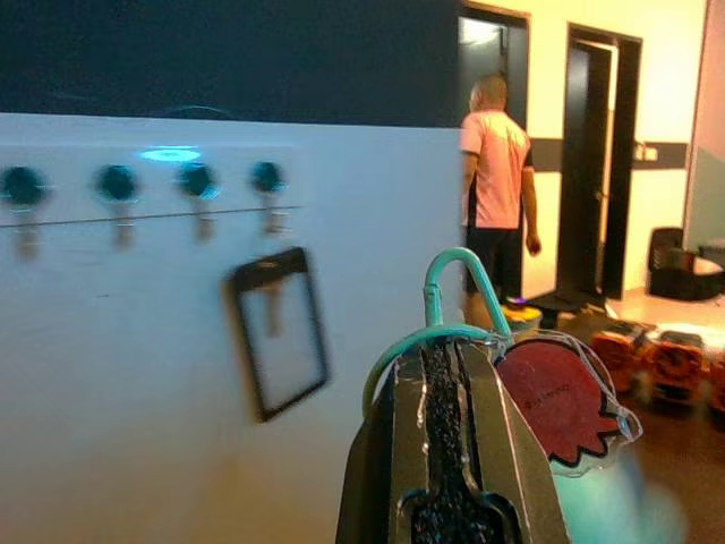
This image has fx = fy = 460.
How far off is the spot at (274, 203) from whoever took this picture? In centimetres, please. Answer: ~30.0 centimetres
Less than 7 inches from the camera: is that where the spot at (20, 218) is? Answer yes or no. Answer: no
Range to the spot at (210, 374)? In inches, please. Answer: ~11.5 inches
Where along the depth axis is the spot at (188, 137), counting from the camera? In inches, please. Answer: ~10.4 inches
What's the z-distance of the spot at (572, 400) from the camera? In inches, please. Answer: ~4.1 inches
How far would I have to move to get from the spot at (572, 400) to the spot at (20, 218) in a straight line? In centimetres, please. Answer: ~24.9 centimetres
